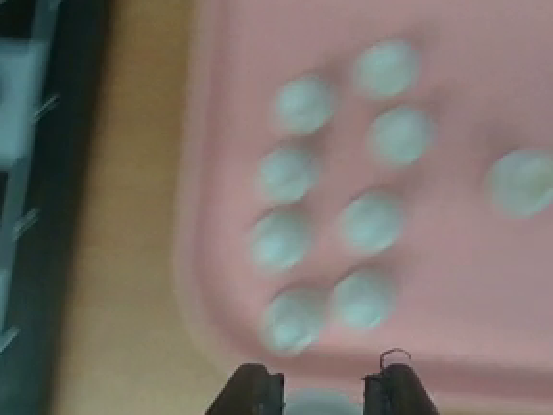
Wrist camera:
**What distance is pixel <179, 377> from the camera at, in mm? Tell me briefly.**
The z-distance from the camera to pixel <179, 377> is 219 mm.

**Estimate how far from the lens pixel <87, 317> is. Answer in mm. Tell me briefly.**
Measured from the camera, pixel <87, 317> is 222 mm away.

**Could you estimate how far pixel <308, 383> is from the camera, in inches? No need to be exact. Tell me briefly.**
Seen from the camera, pixel <308, 383> lies at a depth of 8 in.

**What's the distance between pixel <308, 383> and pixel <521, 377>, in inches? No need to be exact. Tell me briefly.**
The direct distance between pixel <308, 383> and pixel <521, 377> works out to 2 in.

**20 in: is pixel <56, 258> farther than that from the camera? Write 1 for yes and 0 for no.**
0

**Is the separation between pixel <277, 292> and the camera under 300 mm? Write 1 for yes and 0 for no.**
1

